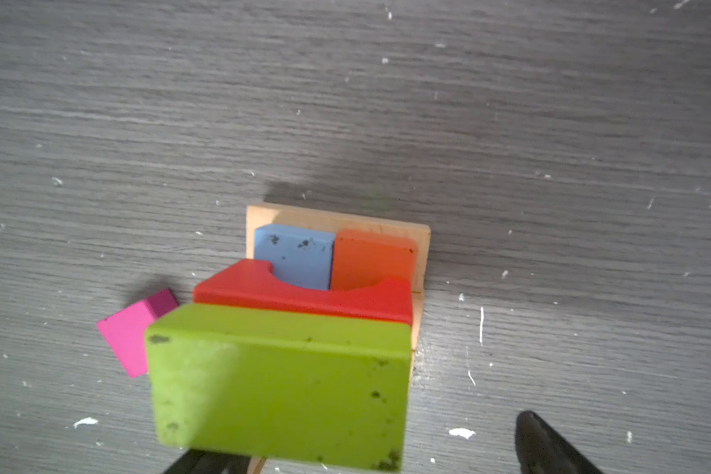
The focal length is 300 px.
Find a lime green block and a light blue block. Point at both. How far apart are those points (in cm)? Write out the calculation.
Lime green block: at (271, 383), depth: about 6.5 cm
Light blue block: at (297, 249), depth: about 10.4 cm
Offset in the image plane: about 2.9 cm
Depth offset = 10.4 - 6.5 = 3.9 cm
Distance = sqrt(offset in the image plane^2 + depth offset^2) = sqrt(2.9^2 + 3.9^2) = 4.9 cm
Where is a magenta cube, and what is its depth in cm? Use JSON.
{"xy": [125, 326], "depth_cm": 13.3}
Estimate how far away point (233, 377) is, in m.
0.066
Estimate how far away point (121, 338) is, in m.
0.134
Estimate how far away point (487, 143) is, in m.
0.117
